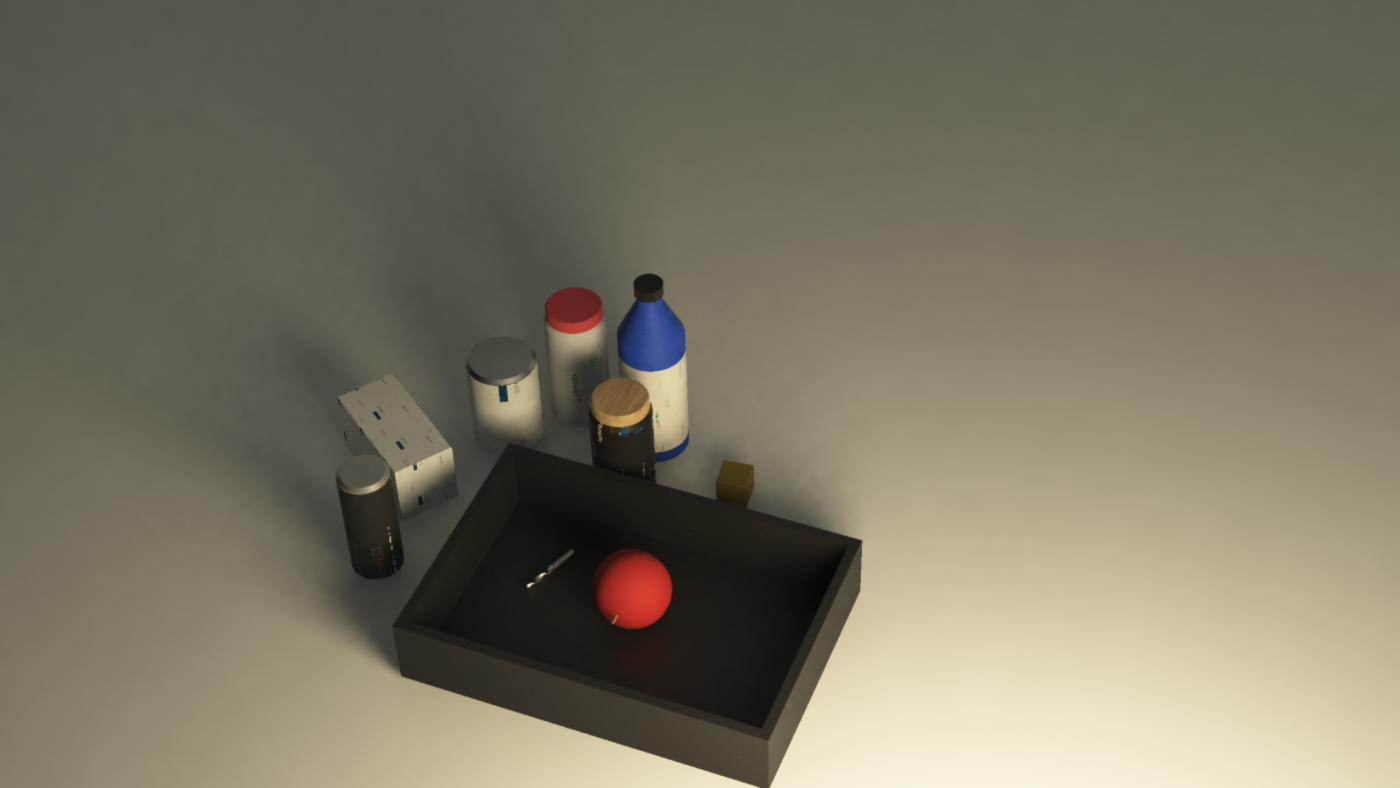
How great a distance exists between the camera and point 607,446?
234.3 centimetres

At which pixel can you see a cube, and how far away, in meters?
(735, 483), 2.389 meters

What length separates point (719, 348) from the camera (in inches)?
101.65

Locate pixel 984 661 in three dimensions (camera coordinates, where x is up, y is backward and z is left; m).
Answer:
(-0.259, -2.256, -0.275)

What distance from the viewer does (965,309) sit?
261.9 cm

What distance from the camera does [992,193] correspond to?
108.83 inches

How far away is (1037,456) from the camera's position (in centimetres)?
245.2

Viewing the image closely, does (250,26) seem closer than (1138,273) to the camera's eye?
No

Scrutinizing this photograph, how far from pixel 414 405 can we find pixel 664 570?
13.62 inches

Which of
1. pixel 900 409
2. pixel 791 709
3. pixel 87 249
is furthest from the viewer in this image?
pixel 87 249

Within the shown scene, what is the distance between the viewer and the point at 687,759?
7.114 ft

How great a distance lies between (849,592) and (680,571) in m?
0.180

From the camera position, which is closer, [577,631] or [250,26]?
[577,631]

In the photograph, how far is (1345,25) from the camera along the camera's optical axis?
117.74 inches

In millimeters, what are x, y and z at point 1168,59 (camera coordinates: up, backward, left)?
(422, -2947, -592)

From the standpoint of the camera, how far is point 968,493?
2.416 meters

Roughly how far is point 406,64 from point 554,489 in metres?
0.818

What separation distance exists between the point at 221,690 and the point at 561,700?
339mm
